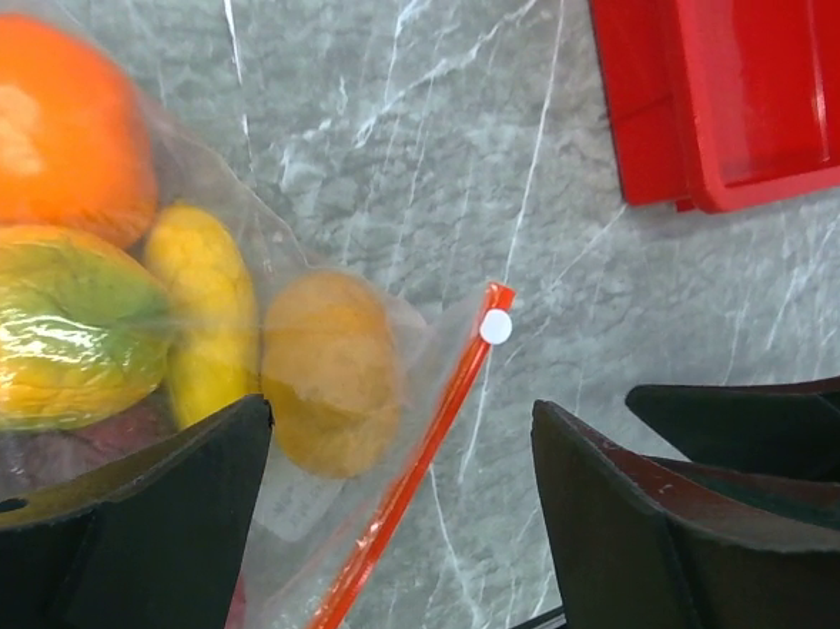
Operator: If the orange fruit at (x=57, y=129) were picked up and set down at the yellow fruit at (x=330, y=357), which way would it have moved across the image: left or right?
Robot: Right.
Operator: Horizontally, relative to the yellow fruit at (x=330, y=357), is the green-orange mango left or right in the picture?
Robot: Left.
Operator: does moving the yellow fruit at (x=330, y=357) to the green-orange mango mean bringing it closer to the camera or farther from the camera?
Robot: Closer.
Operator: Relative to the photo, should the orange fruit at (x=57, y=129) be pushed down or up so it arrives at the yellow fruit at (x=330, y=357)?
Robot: Down.
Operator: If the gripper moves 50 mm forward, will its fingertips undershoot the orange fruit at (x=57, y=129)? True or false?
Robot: True.
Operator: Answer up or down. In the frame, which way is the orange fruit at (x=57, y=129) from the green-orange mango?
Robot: Up.
